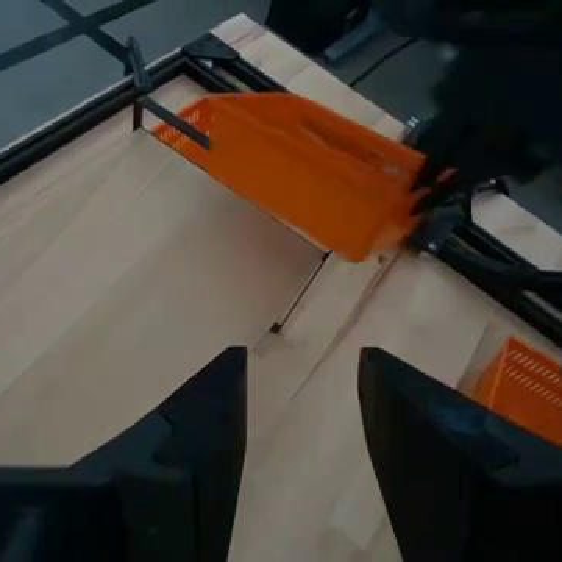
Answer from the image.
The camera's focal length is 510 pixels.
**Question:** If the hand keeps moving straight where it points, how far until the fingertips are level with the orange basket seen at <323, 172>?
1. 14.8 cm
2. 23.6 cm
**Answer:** 2

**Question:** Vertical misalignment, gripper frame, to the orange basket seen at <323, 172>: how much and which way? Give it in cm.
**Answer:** up: 1.3 cm

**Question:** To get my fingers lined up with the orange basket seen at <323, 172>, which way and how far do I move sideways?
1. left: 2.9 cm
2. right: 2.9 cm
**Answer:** 2

